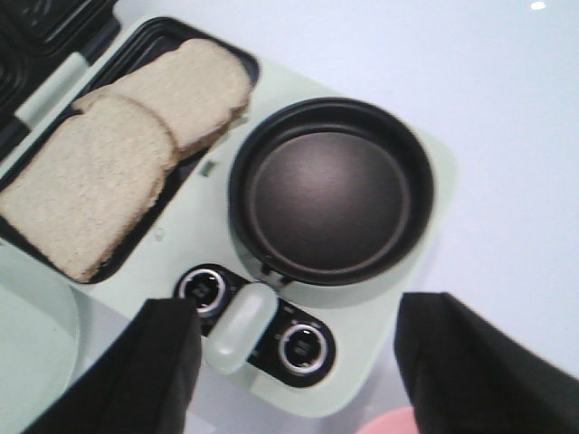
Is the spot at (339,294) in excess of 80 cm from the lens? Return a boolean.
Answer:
False
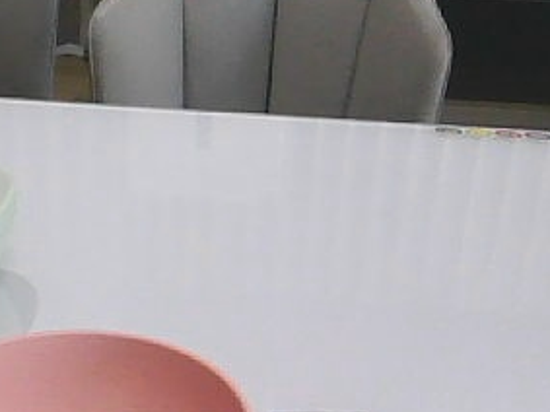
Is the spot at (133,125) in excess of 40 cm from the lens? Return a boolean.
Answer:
True
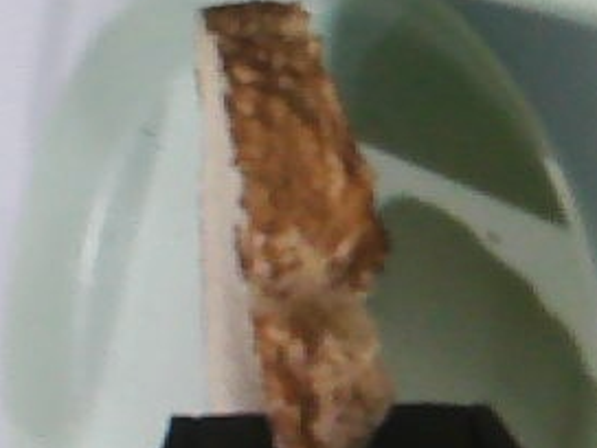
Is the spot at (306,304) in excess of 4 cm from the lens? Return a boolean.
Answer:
True
